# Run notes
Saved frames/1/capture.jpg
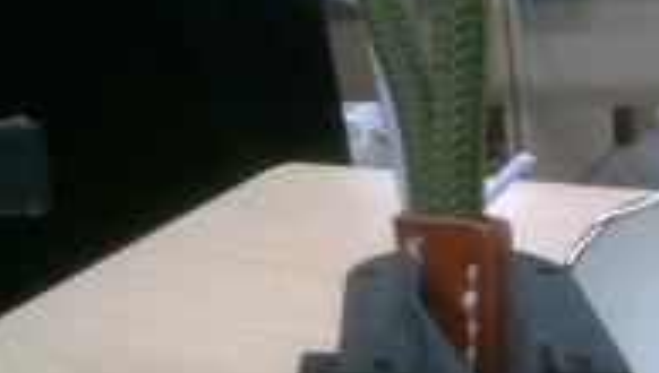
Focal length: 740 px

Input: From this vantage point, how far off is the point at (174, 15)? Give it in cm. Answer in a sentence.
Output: In camera coordinates, the point at (174, 15) has a depth of 123.0cm.
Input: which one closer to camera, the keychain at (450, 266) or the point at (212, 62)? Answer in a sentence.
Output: Looking at the keychain at (450, 266) and the point at (212, 62), the camera sits closer to the keychain at (450, 266).
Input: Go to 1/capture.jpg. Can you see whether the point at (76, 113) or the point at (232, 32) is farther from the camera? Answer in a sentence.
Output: As for the point at (76, 113) and the point at (232, 32), the farther away is the point at (232, 32).
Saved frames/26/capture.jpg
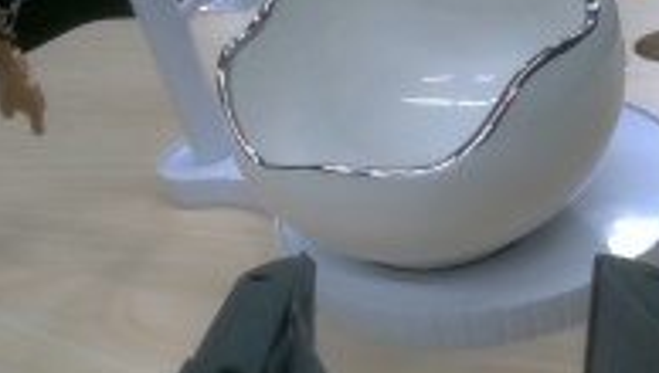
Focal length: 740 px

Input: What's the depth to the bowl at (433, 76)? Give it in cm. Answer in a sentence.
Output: In camera coordinates, the bowl at (433, 76) has a depth of 29.6cm.
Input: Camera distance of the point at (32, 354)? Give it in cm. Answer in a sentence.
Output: The point at (32, 354) has a depth from the camera of 29.6cm.
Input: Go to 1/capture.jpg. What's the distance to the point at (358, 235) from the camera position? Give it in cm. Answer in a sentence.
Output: Measured from the camera, the point at (358, 235) is 54.4cm away.
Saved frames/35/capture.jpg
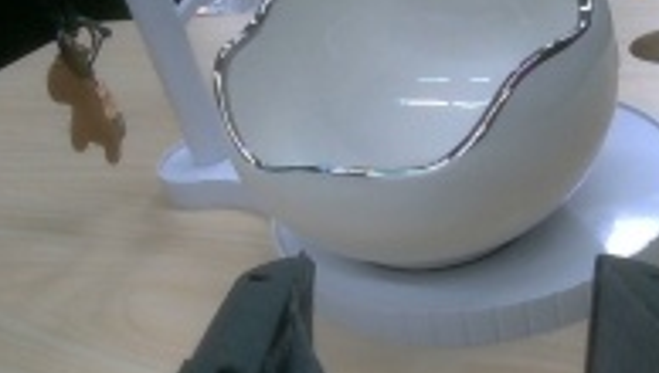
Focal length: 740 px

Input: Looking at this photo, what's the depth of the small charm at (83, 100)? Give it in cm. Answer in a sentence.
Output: Measured from the camera, the small charm at (83, 100) is 33.8cm away.
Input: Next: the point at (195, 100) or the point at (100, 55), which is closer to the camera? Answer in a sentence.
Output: When the point at (195, 100) and the point at (100, 55) are compared by distance to the camera, the closer is the point at (195, 100).
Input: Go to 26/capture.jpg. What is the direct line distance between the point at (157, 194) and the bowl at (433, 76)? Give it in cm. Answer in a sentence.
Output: Measured point to point, the point at (157, 194) and the bowl at (433, 76) are 16.6cm apart.
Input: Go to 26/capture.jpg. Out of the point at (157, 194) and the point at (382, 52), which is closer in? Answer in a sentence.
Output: From the camera's viewpoint, the closer of the point at (157, 194) and the point at (382, 52) is the point at (382, 52).
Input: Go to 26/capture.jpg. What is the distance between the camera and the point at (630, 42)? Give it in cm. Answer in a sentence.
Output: The point at (630, 42) sits 41.7cm from the camera.
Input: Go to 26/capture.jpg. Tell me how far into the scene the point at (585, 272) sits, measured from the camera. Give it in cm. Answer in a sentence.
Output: The distance between the lens and the point at (585, 272) is 23.5cm.
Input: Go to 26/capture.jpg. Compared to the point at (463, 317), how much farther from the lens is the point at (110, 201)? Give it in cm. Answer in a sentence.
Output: Along the viewing axis, the point at (110, 201) lies beyond the point at (463, 317) by 16.3cm.
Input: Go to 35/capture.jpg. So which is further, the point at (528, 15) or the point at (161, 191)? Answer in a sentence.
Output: Of the point at (528, 15) and the point at (161, 191), the one farther from the camera is the point at (161, 191).
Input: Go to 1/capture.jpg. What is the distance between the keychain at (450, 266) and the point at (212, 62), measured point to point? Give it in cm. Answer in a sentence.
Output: From the keychain at (450, 266) to the point at (212, 62) it is 123.1cm.
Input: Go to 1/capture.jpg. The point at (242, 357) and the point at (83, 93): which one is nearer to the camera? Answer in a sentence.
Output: Between the point at (242, 357) and the point at (83, 93), the one closer to the camera is the point at (242, 357).
